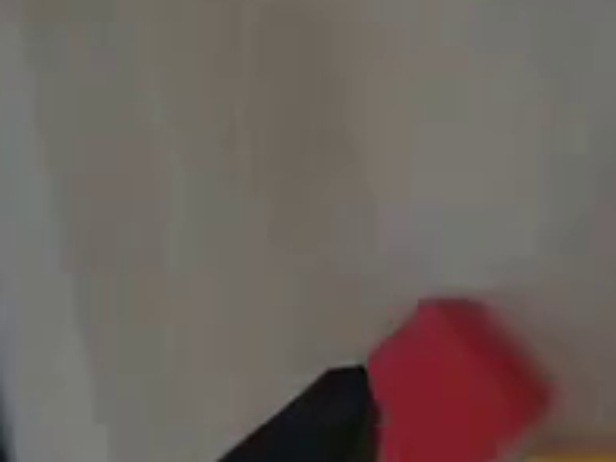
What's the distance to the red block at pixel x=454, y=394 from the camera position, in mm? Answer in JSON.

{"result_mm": 187}

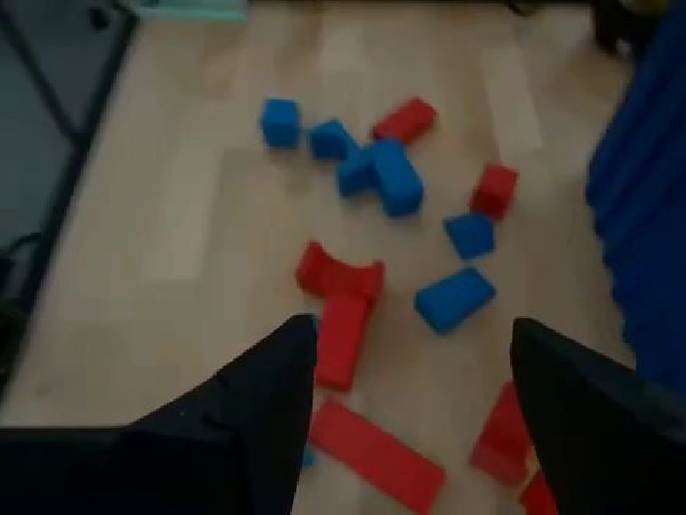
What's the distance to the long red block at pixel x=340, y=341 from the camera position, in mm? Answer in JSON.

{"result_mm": 310}

